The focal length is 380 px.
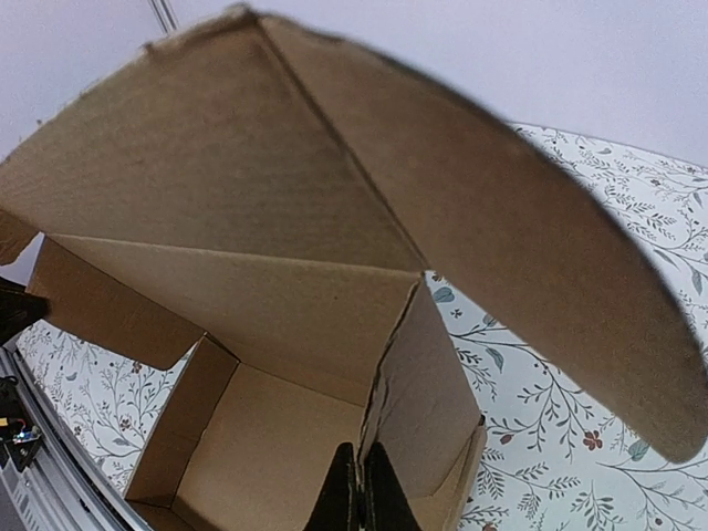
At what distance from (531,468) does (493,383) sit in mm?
86

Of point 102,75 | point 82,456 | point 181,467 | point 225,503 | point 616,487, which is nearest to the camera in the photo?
point 616,487

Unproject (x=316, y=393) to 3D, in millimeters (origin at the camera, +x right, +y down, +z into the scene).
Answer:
(-35, 116, 324)

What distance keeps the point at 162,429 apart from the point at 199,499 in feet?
0.26

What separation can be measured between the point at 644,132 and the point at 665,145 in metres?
0.04

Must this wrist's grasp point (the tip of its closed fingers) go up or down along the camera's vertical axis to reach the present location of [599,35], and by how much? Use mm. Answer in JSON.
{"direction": "up", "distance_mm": 357}

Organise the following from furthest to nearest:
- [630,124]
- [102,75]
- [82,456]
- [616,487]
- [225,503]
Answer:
[102,75], [630,124], [82,456], [225,503], [616,487]

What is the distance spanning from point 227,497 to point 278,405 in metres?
0.10

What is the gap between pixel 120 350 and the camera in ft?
0.87

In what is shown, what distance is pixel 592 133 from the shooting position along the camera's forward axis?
48.3 centimetres

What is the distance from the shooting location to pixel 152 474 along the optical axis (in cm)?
28.0

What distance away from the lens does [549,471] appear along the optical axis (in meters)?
0.25

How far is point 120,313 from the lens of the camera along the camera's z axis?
25.4cm

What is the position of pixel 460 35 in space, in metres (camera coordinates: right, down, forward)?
(0.156, -0.337, 0.475)

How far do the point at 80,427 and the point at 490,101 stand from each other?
76.1cm

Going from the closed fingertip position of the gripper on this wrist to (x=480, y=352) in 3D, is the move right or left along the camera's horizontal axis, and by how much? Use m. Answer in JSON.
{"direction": "right", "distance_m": 0.116}

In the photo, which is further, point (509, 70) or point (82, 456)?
point (509, 70)

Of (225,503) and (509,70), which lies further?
(509,70)

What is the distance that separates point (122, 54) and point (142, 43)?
5.6cm

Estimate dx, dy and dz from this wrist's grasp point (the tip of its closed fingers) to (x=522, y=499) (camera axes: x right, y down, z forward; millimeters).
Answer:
(134, 138, 150)

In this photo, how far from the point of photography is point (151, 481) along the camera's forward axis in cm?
27.9

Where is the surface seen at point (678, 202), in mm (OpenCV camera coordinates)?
(435, -81, 374)

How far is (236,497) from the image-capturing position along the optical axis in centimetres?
28.7

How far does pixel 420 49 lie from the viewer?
0.52 metres

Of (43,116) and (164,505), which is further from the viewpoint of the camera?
(43,116)

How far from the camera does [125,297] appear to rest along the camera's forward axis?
253mm

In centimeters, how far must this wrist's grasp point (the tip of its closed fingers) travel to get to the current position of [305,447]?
23.5
